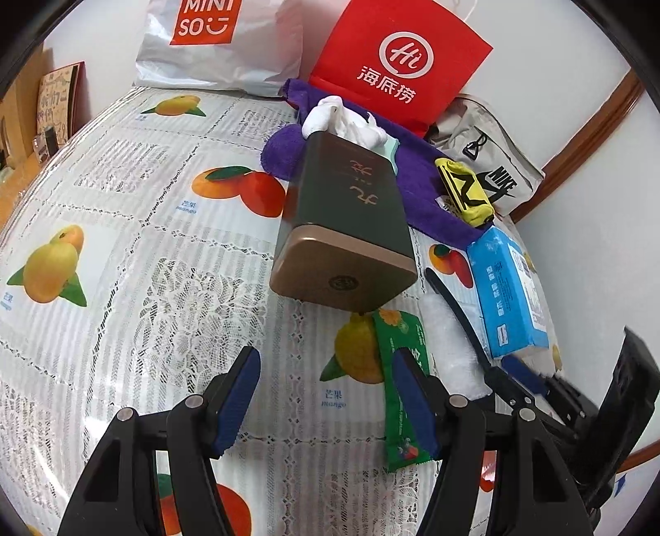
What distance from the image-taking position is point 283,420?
130 millimetres

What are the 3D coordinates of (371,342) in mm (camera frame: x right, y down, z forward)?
(33, 41, 180)

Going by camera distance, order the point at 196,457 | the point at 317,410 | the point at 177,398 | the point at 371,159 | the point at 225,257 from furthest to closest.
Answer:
1. the point at 371,159
2. the point at 225,257
3. the point at 317,410
4. the point at 177,398
5. the point at 196,457

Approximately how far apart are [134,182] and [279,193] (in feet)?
0.431

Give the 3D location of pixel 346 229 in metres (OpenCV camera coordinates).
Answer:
(0.011, -0.030, 0.131)

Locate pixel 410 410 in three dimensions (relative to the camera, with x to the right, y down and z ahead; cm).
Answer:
(3.3, 4.9, 8.7)

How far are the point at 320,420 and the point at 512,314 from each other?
0.232m

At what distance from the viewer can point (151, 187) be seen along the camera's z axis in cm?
15.7

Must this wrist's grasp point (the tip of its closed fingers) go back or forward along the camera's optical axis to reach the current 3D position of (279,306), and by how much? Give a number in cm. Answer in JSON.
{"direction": "forward", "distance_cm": 3.3}

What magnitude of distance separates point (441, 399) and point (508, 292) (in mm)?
234

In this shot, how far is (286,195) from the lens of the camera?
0.673 ft

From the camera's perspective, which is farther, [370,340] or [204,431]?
[370,340]

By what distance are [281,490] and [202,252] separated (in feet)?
0.518

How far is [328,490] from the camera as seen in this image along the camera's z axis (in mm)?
118

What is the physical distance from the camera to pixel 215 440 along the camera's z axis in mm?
61

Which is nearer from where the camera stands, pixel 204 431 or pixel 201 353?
pixel 204 431

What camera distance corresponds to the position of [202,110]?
8.84 inches

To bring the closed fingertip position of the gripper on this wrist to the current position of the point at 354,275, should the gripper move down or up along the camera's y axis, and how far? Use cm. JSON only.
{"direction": "up", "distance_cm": 4.1}

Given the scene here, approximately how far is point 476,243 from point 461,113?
28.0cm

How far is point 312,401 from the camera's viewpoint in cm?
14.2

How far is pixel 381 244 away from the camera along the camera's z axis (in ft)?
0.454

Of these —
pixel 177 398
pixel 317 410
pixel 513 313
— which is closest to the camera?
pixel 177 398

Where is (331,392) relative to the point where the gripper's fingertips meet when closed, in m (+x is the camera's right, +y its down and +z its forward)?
(0.003, 0.032, 0.019)

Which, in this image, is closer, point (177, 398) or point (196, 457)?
point (196, 457)

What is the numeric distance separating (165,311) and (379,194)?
156mm

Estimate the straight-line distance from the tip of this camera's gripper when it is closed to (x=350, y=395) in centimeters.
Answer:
4.6

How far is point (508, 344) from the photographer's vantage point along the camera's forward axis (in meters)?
0.222
